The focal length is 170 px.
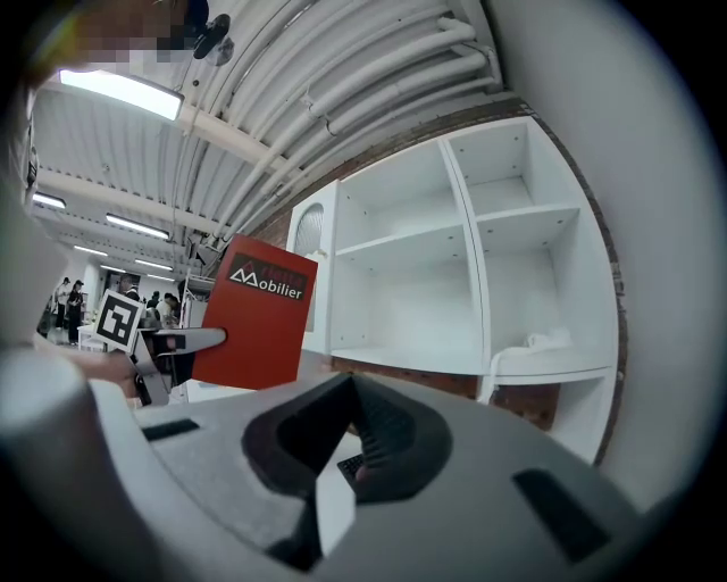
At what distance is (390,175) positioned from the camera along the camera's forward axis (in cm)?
56.3

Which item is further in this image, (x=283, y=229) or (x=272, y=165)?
(x=283, y=229)

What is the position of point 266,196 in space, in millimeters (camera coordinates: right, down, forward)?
(-913, -938, 1461)

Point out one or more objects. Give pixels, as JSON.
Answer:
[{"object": "ceiling light strip", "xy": [119, 93]}]

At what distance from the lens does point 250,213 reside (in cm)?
175.2

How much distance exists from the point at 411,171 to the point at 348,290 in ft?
1.61

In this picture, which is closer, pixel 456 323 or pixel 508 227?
pixel 508 227

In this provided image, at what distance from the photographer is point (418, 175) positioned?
547 mm

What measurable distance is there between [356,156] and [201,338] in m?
1.39

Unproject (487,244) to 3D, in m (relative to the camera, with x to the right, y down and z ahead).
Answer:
(0.367, -0.129, 0.411)

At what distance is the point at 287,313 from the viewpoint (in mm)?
297

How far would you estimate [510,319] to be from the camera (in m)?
0.42

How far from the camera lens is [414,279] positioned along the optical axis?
2.077 feet

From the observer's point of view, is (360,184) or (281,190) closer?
(360,184)

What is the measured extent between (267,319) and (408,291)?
50.6 centimetres

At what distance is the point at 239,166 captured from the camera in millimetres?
1389

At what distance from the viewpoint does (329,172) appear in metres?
1.23

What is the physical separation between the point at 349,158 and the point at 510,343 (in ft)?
4.82
